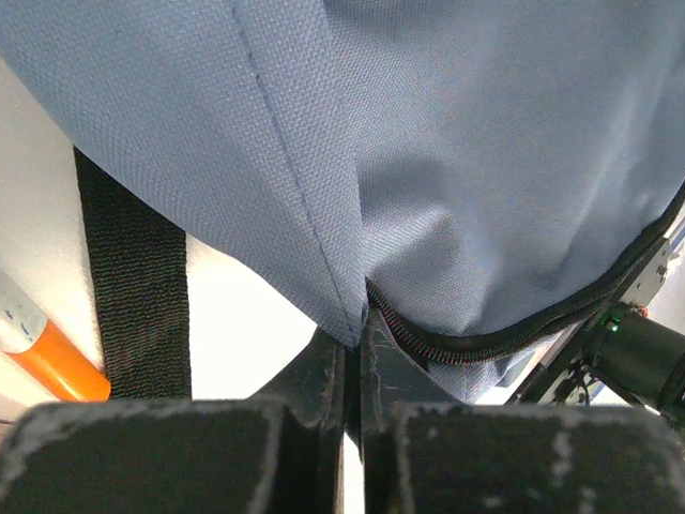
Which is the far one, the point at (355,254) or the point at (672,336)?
The point at (672,336).
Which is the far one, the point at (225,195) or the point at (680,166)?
The point at (680,166).
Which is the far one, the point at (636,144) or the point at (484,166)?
The point at (636,144).
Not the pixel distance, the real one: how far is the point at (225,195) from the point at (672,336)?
37.3 cm.
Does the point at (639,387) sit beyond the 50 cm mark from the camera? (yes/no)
No.
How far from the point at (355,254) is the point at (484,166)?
9.1 cm.
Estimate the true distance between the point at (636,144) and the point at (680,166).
3.6 cm.
